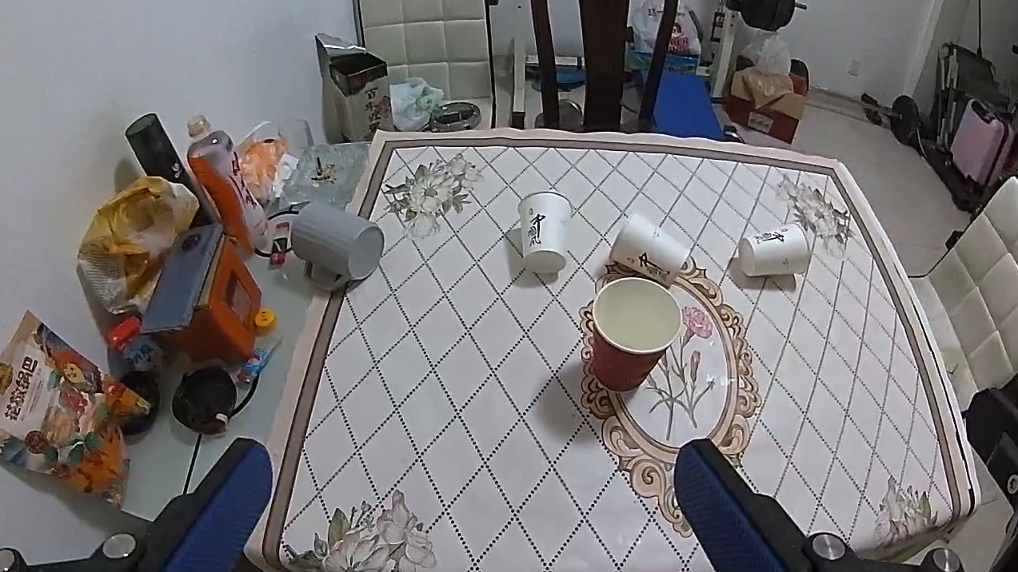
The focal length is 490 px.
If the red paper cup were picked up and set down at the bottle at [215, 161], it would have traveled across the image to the left.
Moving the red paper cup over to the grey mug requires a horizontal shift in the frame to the left.
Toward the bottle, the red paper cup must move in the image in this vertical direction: up.
